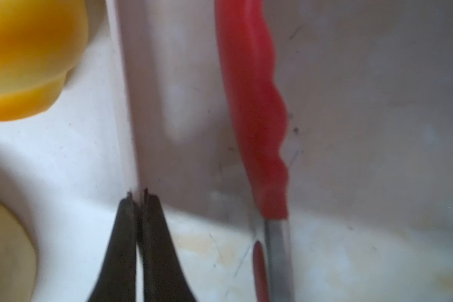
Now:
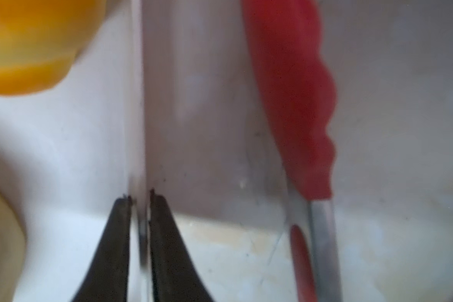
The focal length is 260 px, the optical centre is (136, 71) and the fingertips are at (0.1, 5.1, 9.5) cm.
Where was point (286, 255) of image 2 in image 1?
[250, 271]
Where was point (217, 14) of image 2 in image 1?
[199, 29]
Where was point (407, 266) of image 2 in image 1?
[373, 296]
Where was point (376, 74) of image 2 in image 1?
[349, 101]
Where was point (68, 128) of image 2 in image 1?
[63, 143]
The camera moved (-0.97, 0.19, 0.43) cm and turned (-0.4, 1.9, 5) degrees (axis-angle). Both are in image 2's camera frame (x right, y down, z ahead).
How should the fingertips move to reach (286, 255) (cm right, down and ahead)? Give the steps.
Match in image 1: (250, 271)
Lens distortion: small
With the camera's turn undone = (250, 271) rotated by (0.4, -1.9, -5) degrees = (256, 255)
Disparity in x = 256 − 286 = -30 px
Pixels from centre = 256 − 136 = 120 px
Depth = (focal length × move right − pixels from centre × move ahead) / disparity = (260 × (-0.97) − 120 × 0.43) / (-30) = (-252.2 − 51.6) / (-30) = -303.8 / (-30) = 10.1 cm
Right of the camera ≈ 5.8 cm
Down from the camera ≈ 6.7 cm
From the fingertips = (right, down, depth) − fingertips = (5.8, 6.7, 10.1) − (0.1, 5.1, 9.5) = (5.7, 1.6, 0.6) cm
Is that point where the fingertips would close? no
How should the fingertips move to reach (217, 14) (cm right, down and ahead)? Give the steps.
Match in image 1: (199, 29)
Lens distortion: small
With the camera's turn undone = (199, 29) rotated by (0.4, -1.9, -5) degrees = (186, 23)
Disparity in x = 186 − 217 = -31 px
Pixels from centre = 186 − 136 = 50 px
Depth = (focal length × move right − pixels from centre × move ahead) / disparity = (260 × (-0.97) − 50 × 0.43) / (-31) = (-252.2 − 21.5) / (-31) = -273.7 / (-31) = 8.8 cm
Right of the camera = (x − centre x) × depth / focal length = (217 − 136) × 8.8 / 260 = 2.7 cm
Down from the camera = (y − centre y) × depth / focal length = (14 − 71) × 8.8 / 260 = -1.9 cm
From the fingertips = (right, down, depth) − fingertips = (2.7, -1.9, 8.8) − (0.1, 5.1, 9.5) = (2.6, -7.0, -0.7) cm
Is that point where the fingertips would close? no
